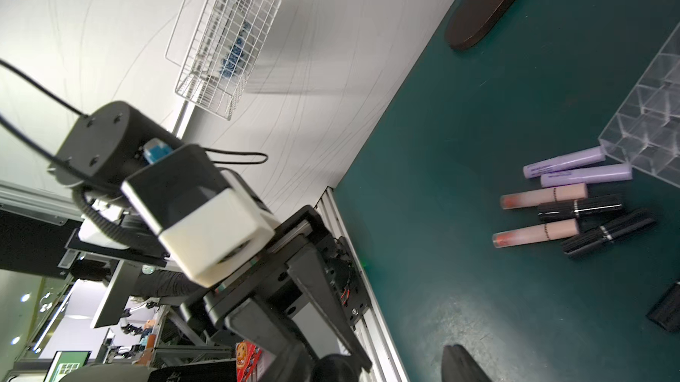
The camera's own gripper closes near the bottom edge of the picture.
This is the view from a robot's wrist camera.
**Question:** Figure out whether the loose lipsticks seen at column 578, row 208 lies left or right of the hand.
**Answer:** Right.

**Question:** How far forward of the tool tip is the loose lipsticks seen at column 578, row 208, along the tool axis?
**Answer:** About 0.200 m.

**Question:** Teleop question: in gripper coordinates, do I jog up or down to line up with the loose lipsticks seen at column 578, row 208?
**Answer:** Down.

